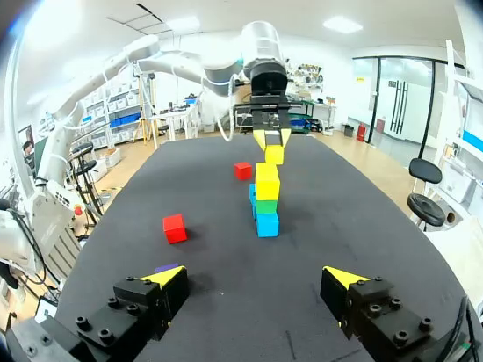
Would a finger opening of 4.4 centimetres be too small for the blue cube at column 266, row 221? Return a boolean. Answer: false
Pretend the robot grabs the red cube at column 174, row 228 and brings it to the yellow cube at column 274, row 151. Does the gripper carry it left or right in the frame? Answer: right
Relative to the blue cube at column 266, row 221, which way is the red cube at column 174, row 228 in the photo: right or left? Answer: left
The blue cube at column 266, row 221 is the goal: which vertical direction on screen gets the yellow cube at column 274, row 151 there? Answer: down
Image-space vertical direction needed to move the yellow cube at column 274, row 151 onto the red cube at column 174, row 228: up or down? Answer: down
